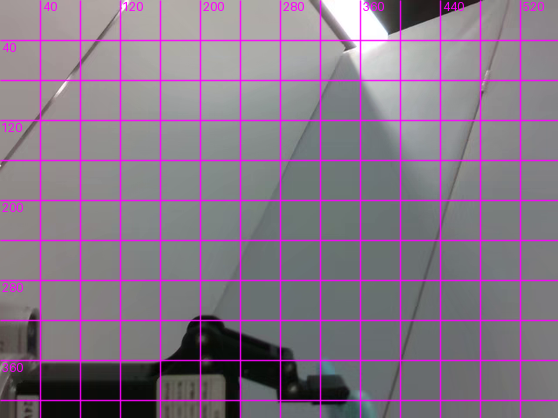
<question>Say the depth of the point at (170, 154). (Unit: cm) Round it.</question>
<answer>87 cm.</answer>
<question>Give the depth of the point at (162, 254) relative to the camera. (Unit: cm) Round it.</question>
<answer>86 cm.</answer>
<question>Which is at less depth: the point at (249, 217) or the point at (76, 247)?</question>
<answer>The point at (76, 247).</answer>
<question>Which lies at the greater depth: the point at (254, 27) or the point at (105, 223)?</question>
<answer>The point at (254, 27).</answer>
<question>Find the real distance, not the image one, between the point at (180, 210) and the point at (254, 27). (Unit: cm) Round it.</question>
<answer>38 cm.</answer>
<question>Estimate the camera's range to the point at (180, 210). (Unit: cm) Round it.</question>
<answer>88 cm.</answer>
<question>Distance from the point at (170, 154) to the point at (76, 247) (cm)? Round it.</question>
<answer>21 cm.</answer>
